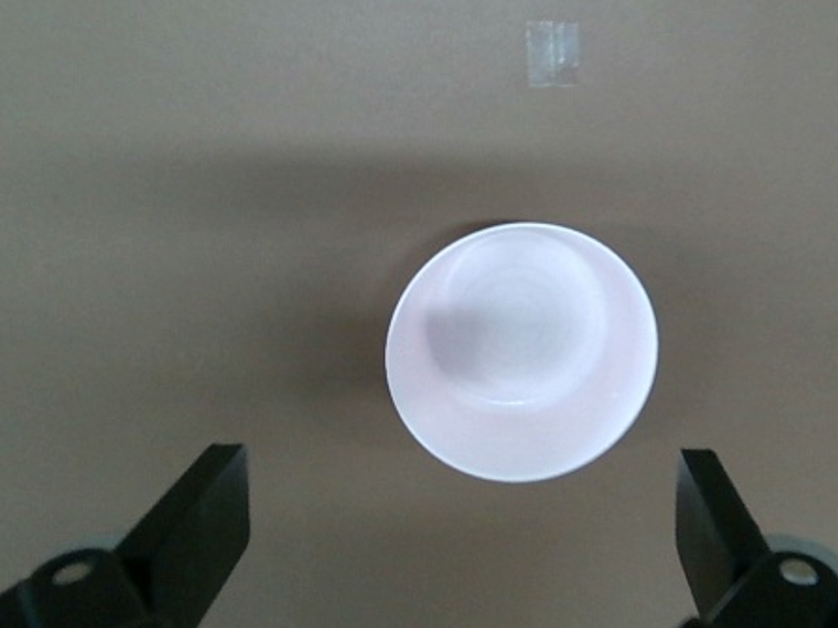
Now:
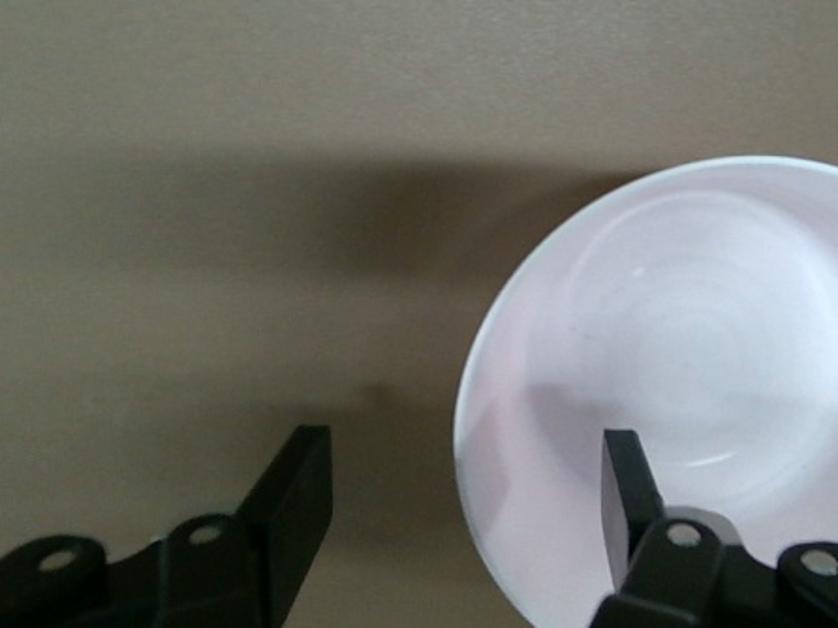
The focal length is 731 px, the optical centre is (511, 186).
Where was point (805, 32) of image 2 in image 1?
[570, 144]
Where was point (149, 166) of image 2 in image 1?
[216, 222]
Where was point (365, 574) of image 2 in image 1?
[339, 443]
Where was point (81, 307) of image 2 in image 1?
[178, 299]
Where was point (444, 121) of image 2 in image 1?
[377, 194]
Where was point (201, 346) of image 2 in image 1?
[246, 319]
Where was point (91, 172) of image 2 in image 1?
[183, 225]
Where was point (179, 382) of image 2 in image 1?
[233, 339]
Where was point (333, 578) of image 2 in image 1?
[321, 446]
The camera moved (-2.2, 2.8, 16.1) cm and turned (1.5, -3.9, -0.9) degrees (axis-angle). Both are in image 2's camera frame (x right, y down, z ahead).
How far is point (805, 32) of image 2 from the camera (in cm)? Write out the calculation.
Match in image 1: (570, 144)
Lens distortion: small
With the camera's turn undone = (570, 144) rotated by (-1.5, 3.9, 0.9) degrees = (621, 164)
Disparity in x = 621 − 805 = -184 px
Pixels from centre = 621 − 511 = 110 px
Depth = (focal length × move right − pixels from centre × move ahead) ÷ disparity = (731 × (-2.2) − 110 × 16.1) ÷ (-184) = (-1608.2 − 1771) ÷ (-184) = -3379.2 ÷ (-184) = 18.4 cm
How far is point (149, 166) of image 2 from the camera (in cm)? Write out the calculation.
Match in image 1: (216, 222)
Lens distortion: small
With the camera's turn undone = (216, 222) rotated by (-1.5, 3.9, 0.9) degrees = (271, 236)
Disparity in x = 271 − 149 = 122 px
Pixels from centre = 271 − 511 = -240 px
Depth = (focal length × move right − pixels from centre × move ahead) ÷ disparity = (731 × (-2.2) − (-240) × 16.1) ÷ 122 = (-1608.2 − (-3864)) ÷ 122 = 2255.8 ÷ 122 = 18.5 cm
